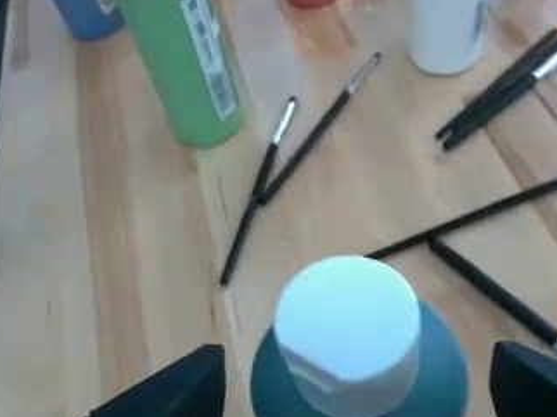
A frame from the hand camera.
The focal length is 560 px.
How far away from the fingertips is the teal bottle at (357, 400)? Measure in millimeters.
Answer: Roughly 11 millimeters.
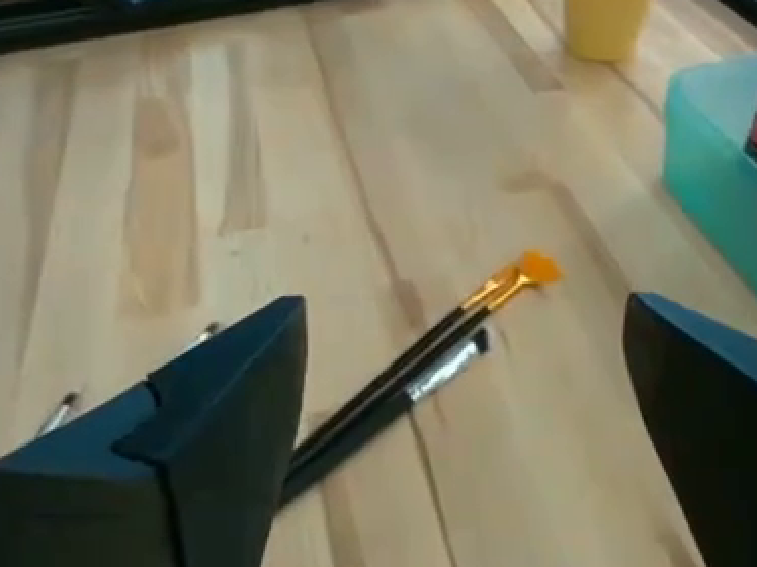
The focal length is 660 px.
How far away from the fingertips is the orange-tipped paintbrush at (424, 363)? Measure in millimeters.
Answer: Roughly 209 millimeters.
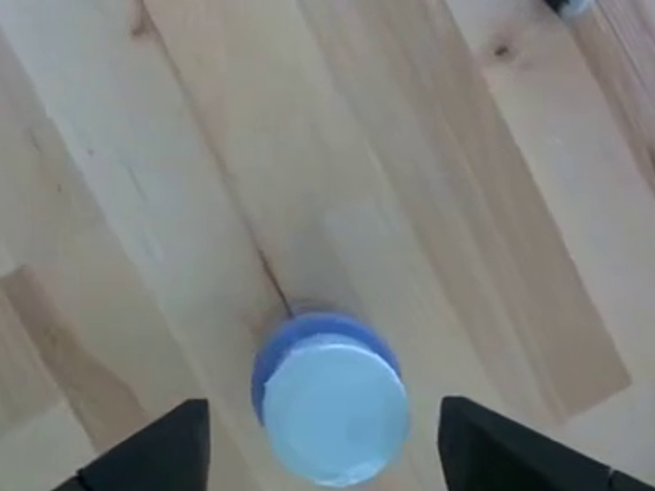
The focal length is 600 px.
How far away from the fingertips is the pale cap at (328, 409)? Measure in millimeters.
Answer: Roughly 4 millimeters.
